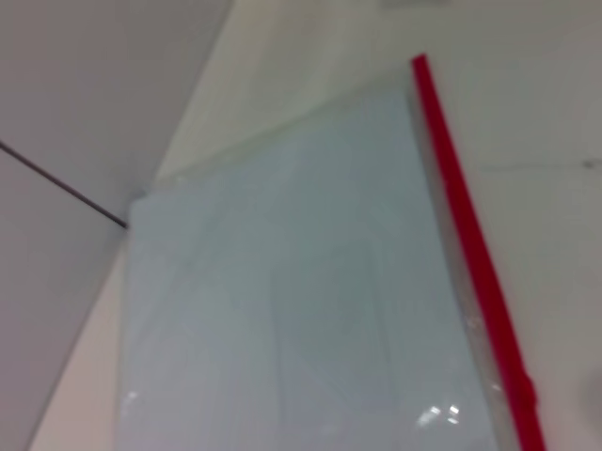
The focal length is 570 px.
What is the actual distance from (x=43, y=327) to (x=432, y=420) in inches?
9.73

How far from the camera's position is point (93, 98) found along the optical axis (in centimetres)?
37.7

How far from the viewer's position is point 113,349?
0.364 m

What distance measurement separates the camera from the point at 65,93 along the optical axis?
359mm

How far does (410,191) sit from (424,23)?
0.126m

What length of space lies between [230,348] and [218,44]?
268 mm

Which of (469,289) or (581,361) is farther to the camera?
(469,289)

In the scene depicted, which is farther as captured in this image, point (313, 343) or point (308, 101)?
point (308, 101)

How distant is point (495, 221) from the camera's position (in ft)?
0.915

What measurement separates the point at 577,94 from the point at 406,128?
0.088m

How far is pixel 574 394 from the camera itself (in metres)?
0.228

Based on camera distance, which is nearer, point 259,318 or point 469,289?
point 469,289

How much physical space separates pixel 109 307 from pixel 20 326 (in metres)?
0.055

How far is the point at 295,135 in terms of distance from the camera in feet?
1.224

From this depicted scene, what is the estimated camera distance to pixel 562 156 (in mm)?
278

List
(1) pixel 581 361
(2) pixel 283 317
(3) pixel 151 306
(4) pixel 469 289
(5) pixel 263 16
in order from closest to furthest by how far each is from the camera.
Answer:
(1) pixel 581 361
(4) pixel 469 289
(2) pixel 283 317
(3) pixel 151 306
(5) pixel 263 16

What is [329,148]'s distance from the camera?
0.353 metres

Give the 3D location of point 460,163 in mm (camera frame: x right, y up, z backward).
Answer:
(87, 34, -304)

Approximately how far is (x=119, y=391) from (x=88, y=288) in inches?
3.18

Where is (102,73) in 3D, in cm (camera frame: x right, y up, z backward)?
(-12.7, 10.2, -38.0)

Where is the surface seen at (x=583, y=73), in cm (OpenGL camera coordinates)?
(14.7, 7.9, -29.4)

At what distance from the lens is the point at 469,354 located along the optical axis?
25.3cm

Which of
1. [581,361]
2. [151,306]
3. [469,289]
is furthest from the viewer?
[151,306]
